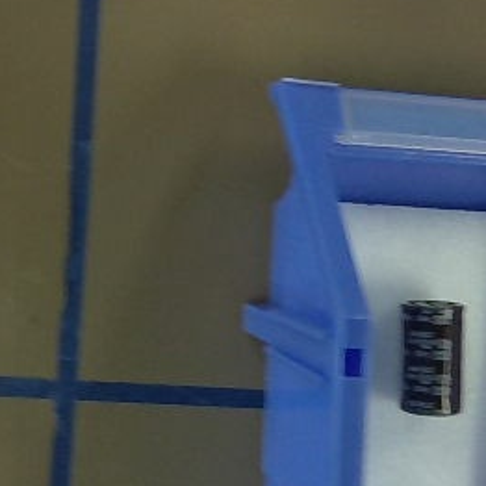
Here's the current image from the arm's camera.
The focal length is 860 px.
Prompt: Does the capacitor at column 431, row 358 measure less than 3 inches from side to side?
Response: Yes

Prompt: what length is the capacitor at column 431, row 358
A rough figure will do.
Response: The longest visible dimension of the capacitor at column 431, row 358 is 2 inches.

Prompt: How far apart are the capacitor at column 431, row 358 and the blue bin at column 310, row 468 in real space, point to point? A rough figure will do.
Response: The estimated distance from the blue bin at column 310, row 468 to the capacitor at column 431, row 358 is 4 inches.

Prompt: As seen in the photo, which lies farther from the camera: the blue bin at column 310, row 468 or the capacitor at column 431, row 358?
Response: Between the capacitor at column 431, row 358 and the blue bin at column 310, row 468, the one that lies farther from the camera is the capacitor.

